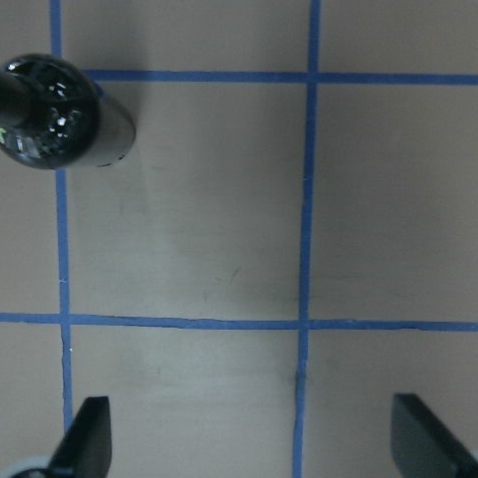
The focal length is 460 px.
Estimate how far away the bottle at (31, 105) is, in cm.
27.7
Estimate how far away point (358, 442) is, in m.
0.484
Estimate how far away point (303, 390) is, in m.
0.476
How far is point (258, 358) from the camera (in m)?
0.471
